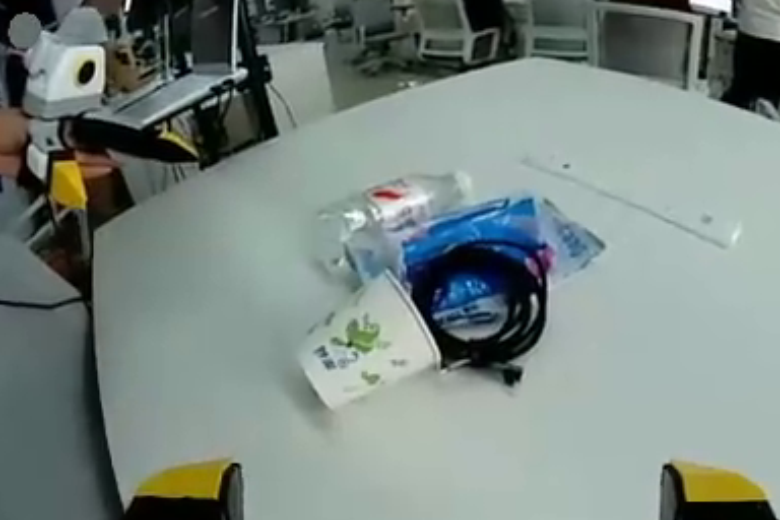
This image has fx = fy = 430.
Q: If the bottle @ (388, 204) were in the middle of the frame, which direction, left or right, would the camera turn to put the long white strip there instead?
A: right
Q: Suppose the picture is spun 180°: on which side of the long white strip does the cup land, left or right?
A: right
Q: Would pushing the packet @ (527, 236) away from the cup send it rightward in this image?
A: yes
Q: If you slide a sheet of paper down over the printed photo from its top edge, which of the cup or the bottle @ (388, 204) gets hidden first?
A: the bottle
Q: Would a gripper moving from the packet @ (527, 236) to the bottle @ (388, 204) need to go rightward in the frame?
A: no
